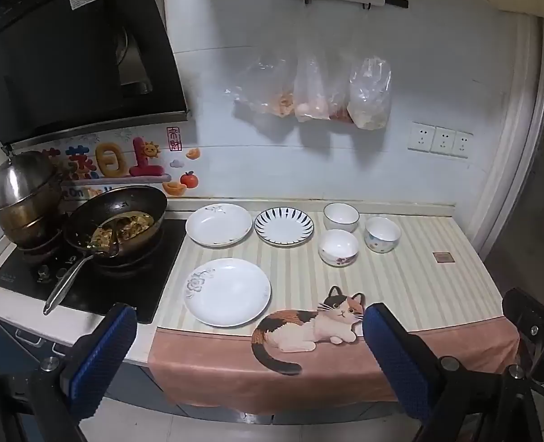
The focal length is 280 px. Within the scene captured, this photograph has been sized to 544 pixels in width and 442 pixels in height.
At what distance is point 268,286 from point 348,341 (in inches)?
8.81

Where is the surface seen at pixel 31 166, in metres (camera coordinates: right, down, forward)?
(-0.725, -0.173, 0.594)

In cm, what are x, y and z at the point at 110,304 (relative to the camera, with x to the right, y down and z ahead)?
(-39.0, 20.6, 57.0)

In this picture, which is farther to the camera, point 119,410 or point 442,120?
point 119,410

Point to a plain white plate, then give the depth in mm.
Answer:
[217,223], 855 mm

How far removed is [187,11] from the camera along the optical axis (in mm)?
535

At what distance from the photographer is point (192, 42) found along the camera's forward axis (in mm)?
594

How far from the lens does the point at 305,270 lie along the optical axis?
0.71m

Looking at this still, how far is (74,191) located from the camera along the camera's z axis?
0.86 metres

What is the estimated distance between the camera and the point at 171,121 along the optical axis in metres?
0.65

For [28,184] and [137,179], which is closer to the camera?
[28,184]

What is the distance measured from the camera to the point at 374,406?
76.7cm

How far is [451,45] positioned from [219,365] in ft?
3.34

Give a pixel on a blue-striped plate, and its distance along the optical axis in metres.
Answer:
(284, 227), 0.849 metres

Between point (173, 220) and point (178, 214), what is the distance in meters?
0.03

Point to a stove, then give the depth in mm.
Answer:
(89, 273), 638 mm

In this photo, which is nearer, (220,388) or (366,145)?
(220,388)

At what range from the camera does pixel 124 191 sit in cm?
75.4

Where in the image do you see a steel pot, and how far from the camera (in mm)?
(20, 198), 552 mm

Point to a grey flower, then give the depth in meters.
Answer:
(195, 284), 0.640 meters

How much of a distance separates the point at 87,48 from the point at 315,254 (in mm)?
757

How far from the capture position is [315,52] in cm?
56.3
